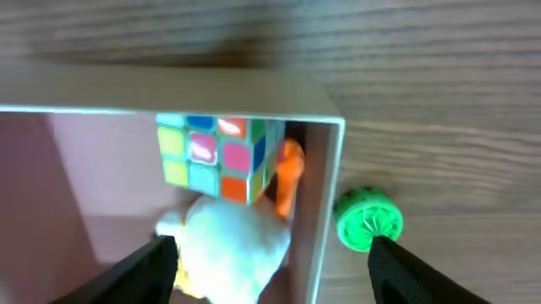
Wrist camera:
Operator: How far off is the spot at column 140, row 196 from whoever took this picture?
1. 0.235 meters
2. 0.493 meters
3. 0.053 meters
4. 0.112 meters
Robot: 1. 0.235 meters
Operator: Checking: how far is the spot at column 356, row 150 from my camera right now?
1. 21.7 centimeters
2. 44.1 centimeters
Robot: 1. 21.7 centimeters
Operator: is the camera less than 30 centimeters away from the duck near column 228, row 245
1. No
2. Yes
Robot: 2. Yes
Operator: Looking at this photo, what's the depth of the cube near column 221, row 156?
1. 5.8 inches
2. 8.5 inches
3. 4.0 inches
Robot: 1. 5.8 inches
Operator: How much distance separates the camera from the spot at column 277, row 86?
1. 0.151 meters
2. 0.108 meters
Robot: 1. 0.151 meters
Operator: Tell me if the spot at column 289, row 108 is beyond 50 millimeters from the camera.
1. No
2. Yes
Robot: 2. Yes
